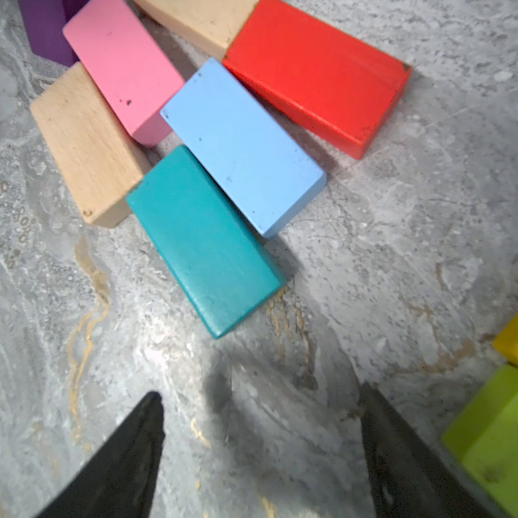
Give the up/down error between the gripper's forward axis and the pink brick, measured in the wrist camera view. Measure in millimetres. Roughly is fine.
85 up
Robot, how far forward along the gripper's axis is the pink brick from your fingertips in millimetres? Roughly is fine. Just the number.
72
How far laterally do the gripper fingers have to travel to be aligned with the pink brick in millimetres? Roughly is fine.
52 to the left
